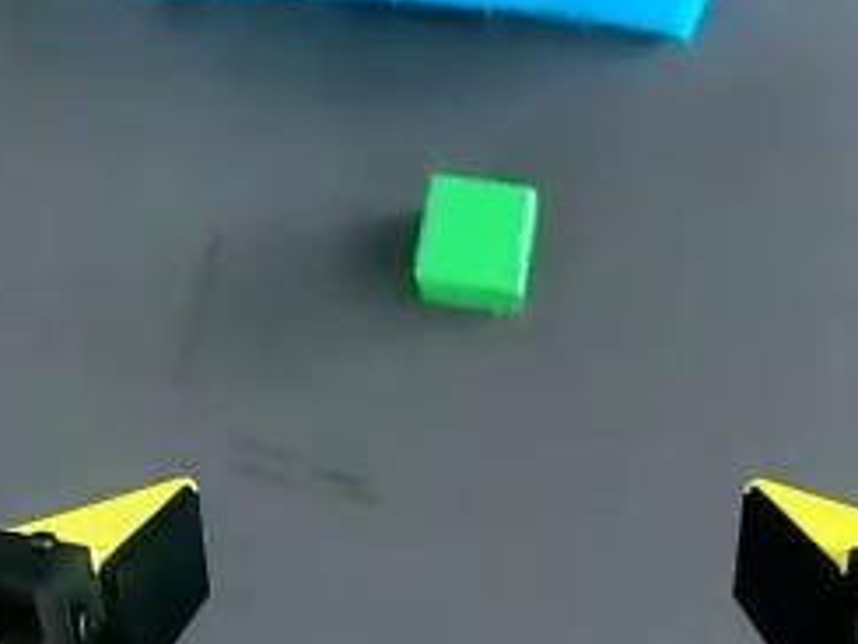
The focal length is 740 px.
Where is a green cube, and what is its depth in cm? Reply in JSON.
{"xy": [471, 246], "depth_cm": 20.1}
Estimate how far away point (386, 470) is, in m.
0.211
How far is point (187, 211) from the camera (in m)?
0.237
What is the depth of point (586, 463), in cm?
21.0
